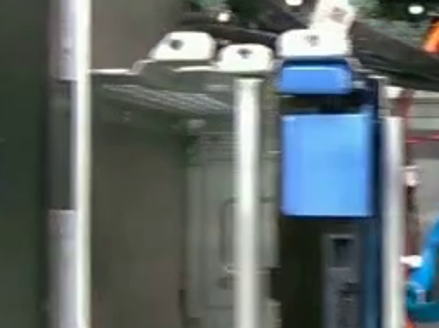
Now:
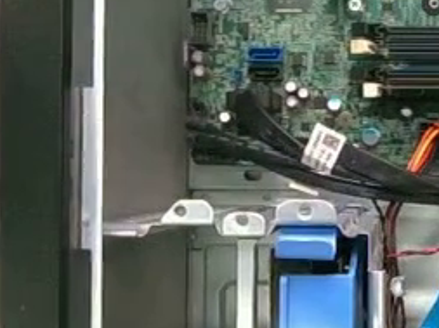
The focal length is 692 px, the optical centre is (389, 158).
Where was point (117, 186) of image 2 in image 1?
[106, 45]
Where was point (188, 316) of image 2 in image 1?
[185, 236]
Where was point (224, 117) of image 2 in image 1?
[223, 17]
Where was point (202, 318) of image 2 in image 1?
[200, 239]
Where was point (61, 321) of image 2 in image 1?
[41, 158]
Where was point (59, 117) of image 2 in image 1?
out of view
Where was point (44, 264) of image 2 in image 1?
[21, 91]
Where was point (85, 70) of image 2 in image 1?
out of view
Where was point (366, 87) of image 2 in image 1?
out of view
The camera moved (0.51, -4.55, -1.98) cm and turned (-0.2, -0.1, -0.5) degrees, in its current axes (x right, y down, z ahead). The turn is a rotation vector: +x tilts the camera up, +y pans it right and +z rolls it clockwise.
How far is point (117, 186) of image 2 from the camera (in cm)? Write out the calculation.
In image 1: (106, 45)
Lens distortion: small
Without the rotation = (106, 45) rotated by (0.2, 0.1, 0.5) degrees = (108, 40)
Parallax in y = 40 - 186 = -146 px
Pixels from centre = 40 - 158 = -118 px
Depth = (focal length * move down - pixels from centre * move ahead) / parallax = (692 * (-4.55) - (-118) * (-1.98)) / (-146) = (-3148.6 - 233.64) / (-146) = -3382.24 / (-146) = 23.2 cm
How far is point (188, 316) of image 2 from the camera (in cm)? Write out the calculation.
In image 1: (185, 236)
Lens distortion: small
Without the rotation = (185, 236) rotated by (0.2, 0.1, 0.5) degrees = (186, 232)
Parallax in y = 232 - 316 = -84 px
Pixels from centre = 232 - 158 = 74 px
Depth = (focal length * move down - pixels from centre * move ahead) / parallax = (692 * (-4.55) - 74 * (-1.98)) / (-84) = (-3148.6 - (-146.52)) / (-84) = -3002.08 / (-84) = 35.7 cm
